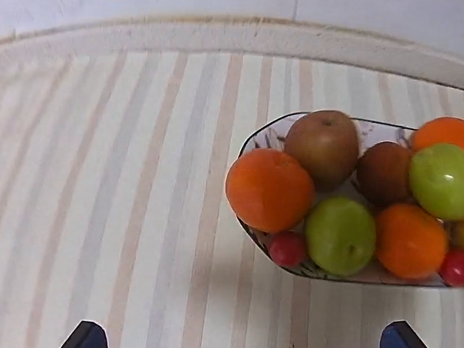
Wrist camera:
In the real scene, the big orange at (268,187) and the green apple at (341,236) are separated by 0.06 metres, point to point.
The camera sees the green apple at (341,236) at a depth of 0.23 metres.
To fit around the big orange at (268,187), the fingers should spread 0.06 metres.
